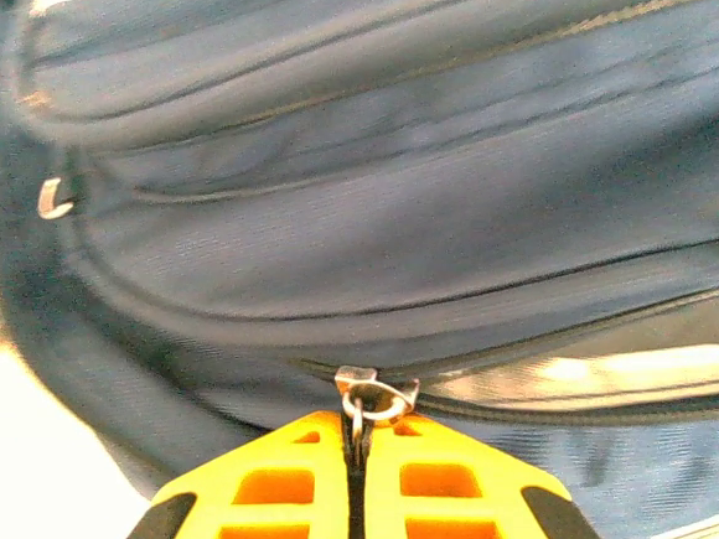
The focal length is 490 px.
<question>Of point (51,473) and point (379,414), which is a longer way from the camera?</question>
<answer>Point (51,473).</answer>
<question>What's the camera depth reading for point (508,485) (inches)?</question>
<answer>2.5 inches.</answer>
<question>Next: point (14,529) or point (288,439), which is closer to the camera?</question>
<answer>Point (288,439).</answer>
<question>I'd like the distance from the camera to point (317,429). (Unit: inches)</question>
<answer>3.2 inches.</answer>
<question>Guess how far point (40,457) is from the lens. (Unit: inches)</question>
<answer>8.0 inches.</answer>
